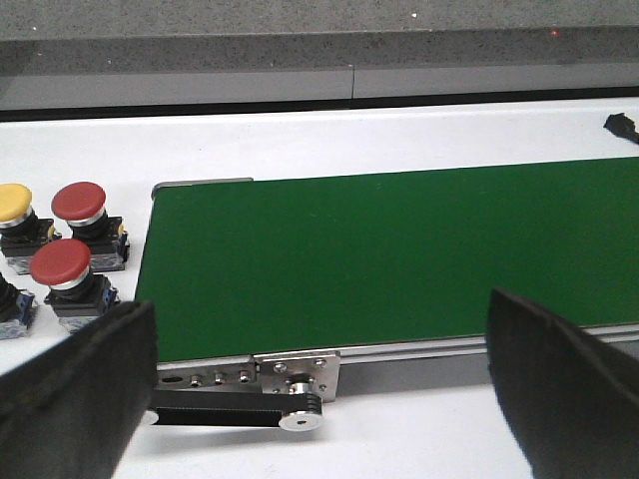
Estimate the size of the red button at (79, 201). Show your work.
True span ~ 3.7 cm
Endpoints: (52, 201), (104, 201)
Span in the image = 104 - 52 = 52 px
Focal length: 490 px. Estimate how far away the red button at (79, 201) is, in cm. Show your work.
Depth = focal length * true span / span in the image = 490 * 3.7 / 52 = 34.9 cm
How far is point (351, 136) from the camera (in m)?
0.539
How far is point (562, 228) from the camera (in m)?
0.356
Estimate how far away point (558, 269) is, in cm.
33.0
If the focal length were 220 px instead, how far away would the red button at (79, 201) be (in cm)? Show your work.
Depth = focal length * true span / span in the image = 220 * 3.7 / 52 = 15.7 cm
